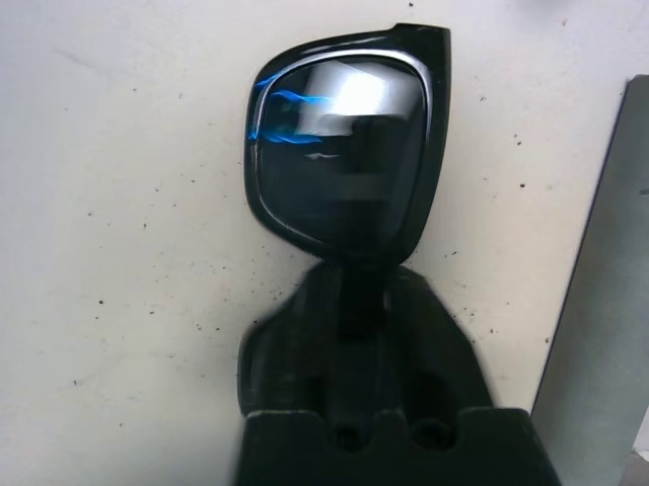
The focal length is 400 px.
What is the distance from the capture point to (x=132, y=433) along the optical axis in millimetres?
146

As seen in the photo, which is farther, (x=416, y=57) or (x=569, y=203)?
(x=569, y=203)

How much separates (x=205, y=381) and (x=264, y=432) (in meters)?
0.090

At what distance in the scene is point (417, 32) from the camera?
10.9cm

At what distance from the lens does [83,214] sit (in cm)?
11.8

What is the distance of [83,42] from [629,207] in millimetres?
165

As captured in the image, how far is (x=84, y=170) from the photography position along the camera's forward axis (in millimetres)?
114

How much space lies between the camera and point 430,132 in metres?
0.113

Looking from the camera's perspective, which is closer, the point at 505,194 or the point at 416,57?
the point at 416,57

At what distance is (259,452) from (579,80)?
0.138 m

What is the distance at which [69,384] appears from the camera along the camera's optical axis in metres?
0.136

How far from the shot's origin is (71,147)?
11.2 centimetres

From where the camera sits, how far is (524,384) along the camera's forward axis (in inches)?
6.29

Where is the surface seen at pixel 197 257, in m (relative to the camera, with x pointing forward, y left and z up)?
(0.127, 0.039, -0.005)

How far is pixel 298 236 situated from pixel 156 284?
49mm

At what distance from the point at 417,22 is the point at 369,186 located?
0.048 m

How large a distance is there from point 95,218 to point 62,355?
0.051 m

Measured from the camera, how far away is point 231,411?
5.81 inches

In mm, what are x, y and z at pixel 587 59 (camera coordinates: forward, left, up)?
(122, -82, 57)

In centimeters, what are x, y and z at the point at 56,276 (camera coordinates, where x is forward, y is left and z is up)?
(12.3, 8.3, -1.1)

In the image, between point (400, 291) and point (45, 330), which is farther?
point (45, 330)
